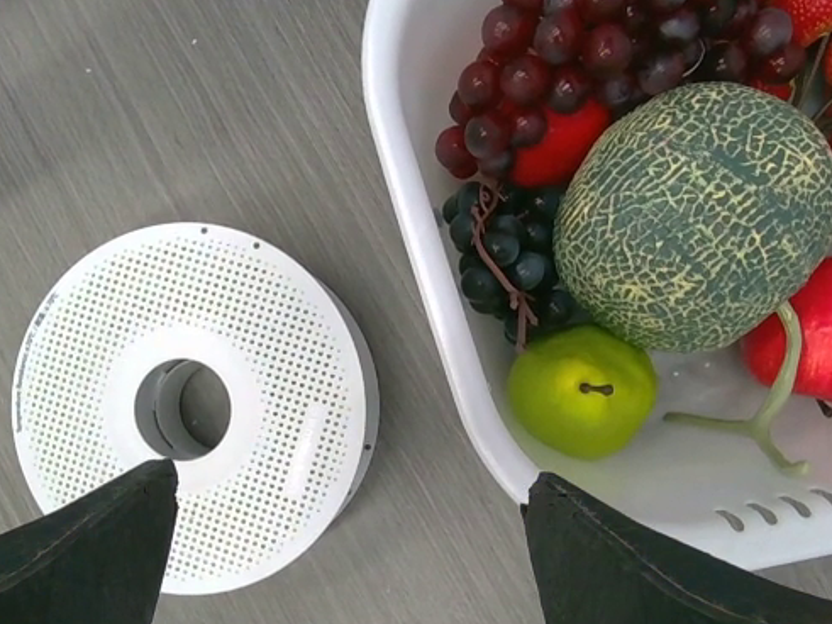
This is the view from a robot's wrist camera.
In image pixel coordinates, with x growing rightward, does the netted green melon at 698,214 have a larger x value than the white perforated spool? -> yes
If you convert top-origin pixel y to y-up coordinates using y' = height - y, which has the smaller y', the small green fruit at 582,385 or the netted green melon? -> the small green fruit
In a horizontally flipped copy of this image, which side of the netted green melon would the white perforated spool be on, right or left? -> right
